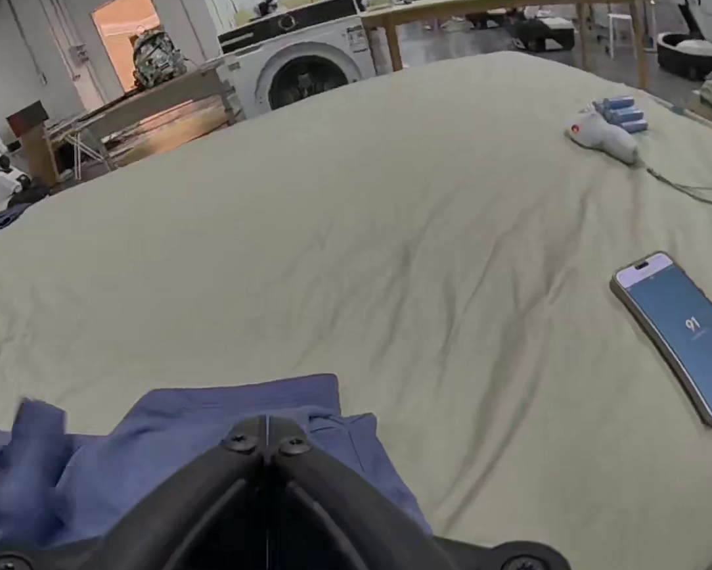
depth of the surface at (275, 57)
approx. 129.8 cm
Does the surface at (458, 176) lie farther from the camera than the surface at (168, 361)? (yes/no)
yes
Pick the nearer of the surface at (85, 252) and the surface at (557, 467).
the surface at (557, 467)
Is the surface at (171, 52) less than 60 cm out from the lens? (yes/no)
no
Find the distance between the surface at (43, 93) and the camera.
approx. 403.9 cm
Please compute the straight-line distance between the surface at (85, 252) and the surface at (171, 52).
approx. 137.5 cm
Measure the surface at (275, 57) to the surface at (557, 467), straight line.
approx. 156.3 cm
